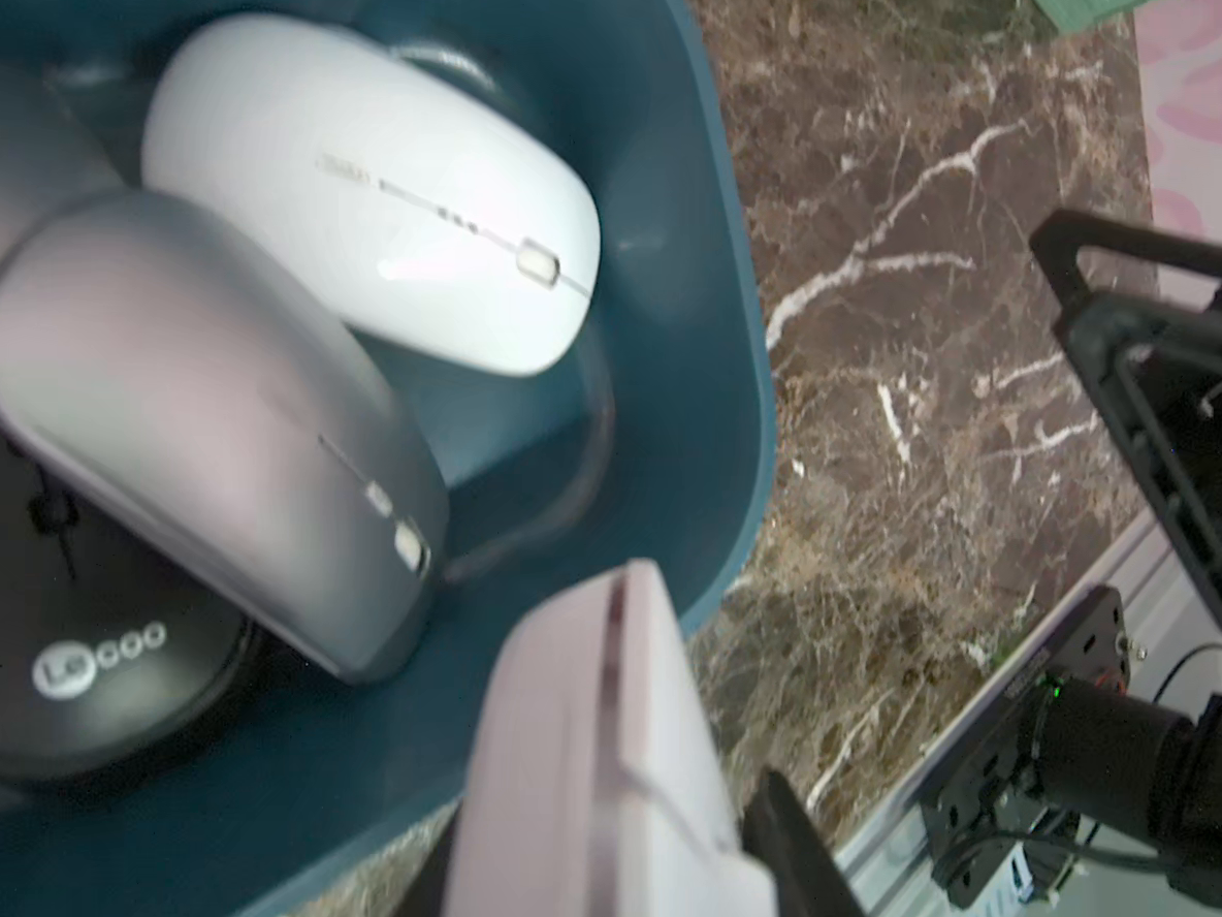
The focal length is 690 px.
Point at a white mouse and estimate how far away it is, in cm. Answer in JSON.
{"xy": [408, 202], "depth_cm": 15.6}
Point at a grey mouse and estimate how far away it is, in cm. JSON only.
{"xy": [166, 371], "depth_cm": 12.0}
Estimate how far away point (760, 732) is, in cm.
27.2
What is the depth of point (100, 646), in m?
0.130
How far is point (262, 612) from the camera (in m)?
0.132
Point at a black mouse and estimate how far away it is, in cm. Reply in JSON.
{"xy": [64, 645], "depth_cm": 12.8}
